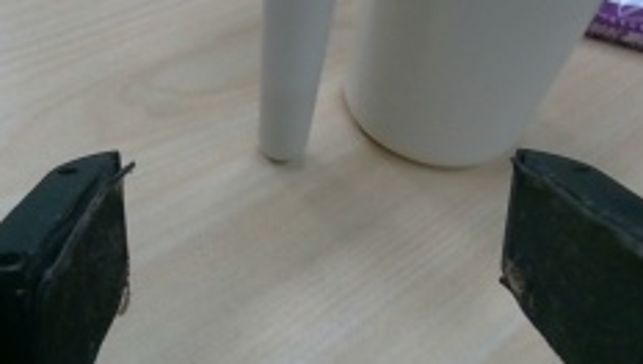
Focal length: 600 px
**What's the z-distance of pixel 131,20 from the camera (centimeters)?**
25.4

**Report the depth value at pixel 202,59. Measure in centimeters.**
24.3

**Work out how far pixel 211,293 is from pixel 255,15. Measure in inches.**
5.7

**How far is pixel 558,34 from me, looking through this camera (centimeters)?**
17.9

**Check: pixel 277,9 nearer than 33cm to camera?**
Yes.

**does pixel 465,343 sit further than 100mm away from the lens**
Yes.

